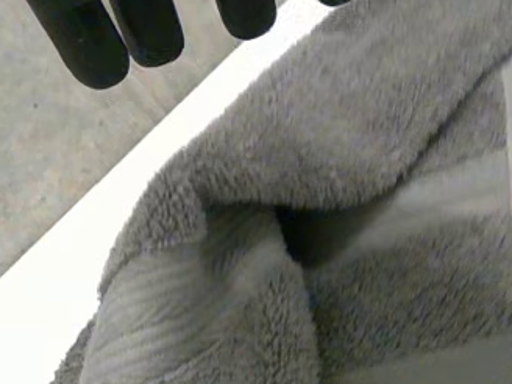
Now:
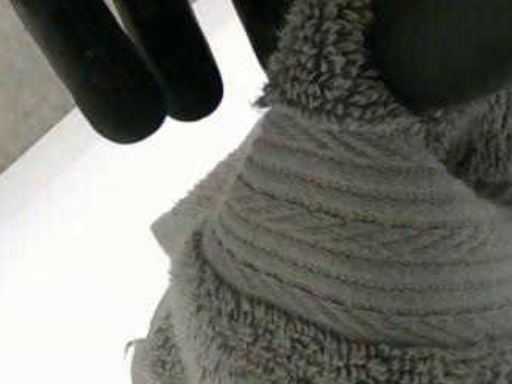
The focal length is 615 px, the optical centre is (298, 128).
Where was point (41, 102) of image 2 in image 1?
out of view
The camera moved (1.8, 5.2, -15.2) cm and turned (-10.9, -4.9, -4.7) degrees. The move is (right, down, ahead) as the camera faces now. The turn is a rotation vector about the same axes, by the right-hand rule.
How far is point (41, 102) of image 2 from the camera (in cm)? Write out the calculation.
In image 1: out of view, so can't triangulate
Depth by eye ≈ 68.3 cm
